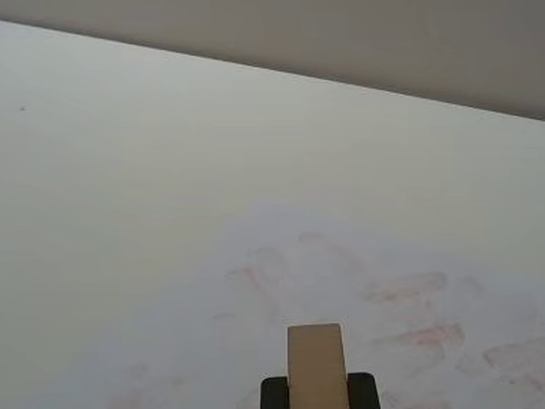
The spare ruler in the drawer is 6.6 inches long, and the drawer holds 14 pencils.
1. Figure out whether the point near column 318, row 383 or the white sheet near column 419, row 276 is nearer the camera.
The point near column 318, row 383
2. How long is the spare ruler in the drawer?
The spare ruler is 6.6 inches long.
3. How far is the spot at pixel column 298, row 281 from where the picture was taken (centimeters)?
About 26.6 centimeters
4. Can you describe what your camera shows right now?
I'm looking at a pale, off-white surface with a white sheet lying on it, covered in faint reddish smears. A tan, block-shaped object sits between two dark gripper fingers at the bottom of the view. A plain grey-beige area runs across the top, beyond the edge of the pale surface.
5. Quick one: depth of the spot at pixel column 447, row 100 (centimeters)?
About 40.5 centimeters
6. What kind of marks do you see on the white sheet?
It has faint, reddish-pink smudges and streaks scattered across it.
